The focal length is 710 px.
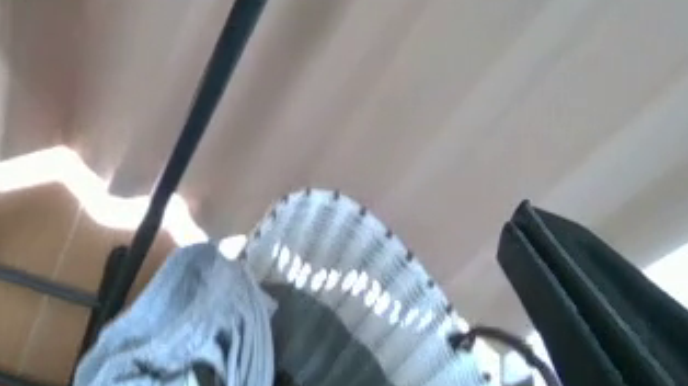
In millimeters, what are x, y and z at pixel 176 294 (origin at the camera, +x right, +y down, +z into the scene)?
(-132, 80, 549)

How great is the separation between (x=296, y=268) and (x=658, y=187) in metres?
0.536

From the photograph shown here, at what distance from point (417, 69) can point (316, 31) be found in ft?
0.508

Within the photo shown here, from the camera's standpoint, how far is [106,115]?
1015 millimetres

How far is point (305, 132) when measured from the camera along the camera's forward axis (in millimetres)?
1080

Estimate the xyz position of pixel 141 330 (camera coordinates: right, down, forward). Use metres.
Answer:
(-0.162, 0.110, 0.549)

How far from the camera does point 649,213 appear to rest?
1.095 metres

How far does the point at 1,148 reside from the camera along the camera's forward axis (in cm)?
104.0

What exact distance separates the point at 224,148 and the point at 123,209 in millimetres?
193

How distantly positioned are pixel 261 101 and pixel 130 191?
0.283 metres

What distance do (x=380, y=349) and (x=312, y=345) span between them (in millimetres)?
101

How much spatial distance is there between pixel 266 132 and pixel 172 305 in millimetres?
553

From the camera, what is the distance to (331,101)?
1037 mm

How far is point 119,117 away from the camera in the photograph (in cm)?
101.9

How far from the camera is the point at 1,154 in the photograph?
104.5 centimetres

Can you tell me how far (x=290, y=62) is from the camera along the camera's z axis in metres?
0.970

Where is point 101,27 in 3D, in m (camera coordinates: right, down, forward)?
(-0.309, -0.213, 0.892)

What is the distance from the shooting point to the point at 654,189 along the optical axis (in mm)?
1066
